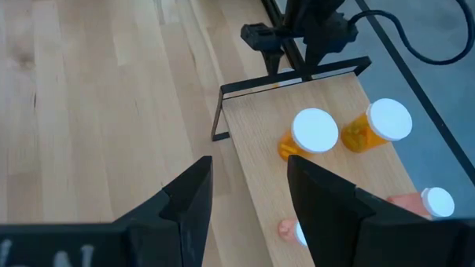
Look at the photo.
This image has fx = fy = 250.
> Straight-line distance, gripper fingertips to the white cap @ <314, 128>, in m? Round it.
0.16 m
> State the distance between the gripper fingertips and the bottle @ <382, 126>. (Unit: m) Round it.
0.21 m
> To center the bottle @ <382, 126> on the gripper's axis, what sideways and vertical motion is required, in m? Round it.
right 0.15 m, down 0.04 m
